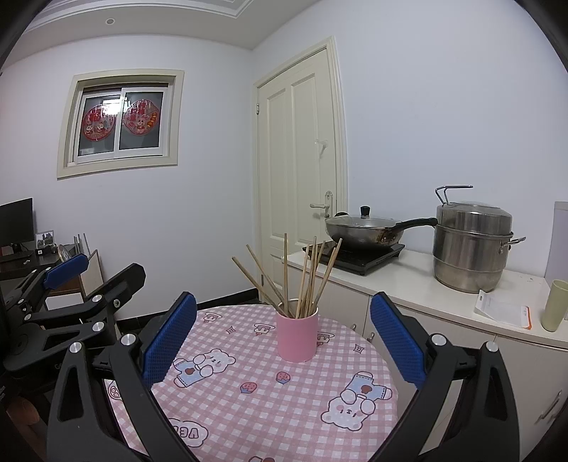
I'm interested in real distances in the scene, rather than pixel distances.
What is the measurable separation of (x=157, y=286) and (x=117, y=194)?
773 mm

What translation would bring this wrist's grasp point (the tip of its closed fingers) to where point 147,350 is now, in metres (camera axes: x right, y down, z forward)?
(-0.054, 0.009, -0.065)

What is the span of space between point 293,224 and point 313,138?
59.6 cm

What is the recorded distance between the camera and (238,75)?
1.626 m

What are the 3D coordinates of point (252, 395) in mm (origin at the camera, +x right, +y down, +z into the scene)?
(-52, 272, 290)

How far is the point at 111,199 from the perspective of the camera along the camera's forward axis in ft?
4.004

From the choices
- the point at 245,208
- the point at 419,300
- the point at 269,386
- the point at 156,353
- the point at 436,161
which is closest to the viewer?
the point at 156,353

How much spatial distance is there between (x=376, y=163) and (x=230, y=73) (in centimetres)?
157.5

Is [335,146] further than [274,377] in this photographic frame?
Yes

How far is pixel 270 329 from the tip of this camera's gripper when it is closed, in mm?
414

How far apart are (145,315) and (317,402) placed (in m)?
1.712

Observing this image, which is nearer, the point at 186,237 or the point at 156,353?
the point at 156,353

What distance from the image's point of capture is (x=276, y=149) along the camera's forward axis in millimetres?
1581

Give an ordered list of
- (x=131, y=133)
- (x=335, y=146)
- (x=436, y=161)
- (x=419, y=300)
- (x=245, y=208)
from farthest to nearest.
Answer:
1. (x=245, y=208)
2. (x=131, y=133)
3. (x=335, y=146)
4. (x=436, y=161)
5. (x=419, y=300)

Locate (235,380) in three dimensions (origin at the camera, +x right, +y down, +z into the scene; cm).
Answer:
(-8.6, 26.6, 32.5)

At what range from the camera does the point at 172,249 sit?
1.557 meters

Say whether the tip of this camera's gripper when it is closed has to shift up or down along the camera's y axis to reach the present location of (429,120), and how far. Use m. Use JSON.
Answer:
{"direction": "up", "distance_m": 0.521}

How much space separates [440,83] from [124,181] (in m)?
1.978

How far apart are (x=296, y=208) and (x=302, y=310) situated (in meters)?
1.124

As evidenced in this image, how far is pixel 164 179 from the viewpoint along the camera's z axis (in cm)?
145.3

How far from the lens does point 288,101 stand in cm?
139.6

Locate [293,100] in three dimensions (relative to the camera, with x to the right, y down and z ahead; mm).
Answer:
(71, -927, 1356)

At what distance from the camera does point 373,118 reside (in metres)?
0.929

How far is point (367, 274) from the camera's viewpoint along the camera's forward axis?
2.113 feet

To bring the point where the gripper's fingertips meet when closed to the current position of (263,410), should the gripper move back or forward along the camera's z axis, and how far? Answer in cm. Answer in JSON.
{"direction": "forward", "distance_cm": 12.8}

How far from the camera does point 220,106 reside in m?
1.602

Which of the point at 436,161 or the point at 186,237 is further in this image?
the point at 186,237
